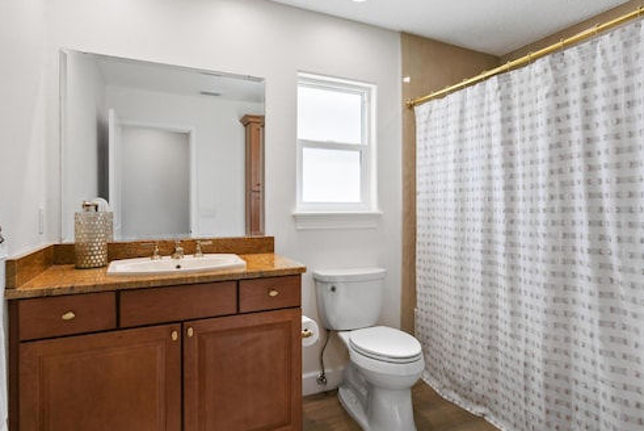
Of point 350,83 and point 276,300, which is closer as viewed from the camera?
point 276,300

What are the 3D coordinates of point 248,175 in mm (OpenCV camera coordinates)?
(-434, -242, 2224)

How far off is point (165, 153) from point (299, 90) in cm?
95

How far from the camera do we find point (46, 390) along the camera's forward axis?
1387 mm

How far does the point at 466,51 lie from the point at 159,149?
7.81 ft

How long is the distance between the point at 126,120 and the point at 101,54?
0.34 m

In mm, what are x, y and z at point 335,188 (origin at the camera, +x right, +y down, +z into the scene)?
(98, -191, 2559)

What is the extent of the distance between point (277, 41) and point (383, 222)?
1380 millimetres

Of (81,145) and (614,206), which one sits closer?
(614,206)

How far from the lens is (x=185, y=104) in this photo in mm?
2105

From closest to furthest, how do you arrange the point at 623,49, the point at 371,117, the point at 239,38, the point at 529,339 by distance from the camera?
the point at 623,49
the point at 529,339
the point at 239,38
the point at 371,117

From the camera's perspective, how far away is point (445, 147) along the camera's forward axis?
2.32 m

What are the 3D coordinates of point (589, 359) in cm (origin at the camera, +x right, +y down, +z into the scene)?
(118, 63, 155)

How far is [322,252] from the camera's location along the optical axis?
2.42 meters

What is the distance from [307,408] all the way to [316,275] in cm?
79

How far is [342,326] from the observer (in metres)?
2.30

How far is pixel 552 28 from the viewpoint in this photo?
2.43m

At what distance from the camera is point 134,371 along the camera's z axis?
150 centimetres

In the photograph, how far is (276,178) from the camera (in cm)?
230

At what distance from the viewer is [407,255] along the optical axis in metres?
2.66

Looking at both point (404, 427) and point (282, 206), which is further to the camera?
point (282, 206)

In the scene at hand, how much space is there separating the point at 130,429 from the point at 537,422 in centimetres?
184

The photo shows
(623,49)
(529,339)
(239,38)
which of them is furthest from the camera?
(239,38)
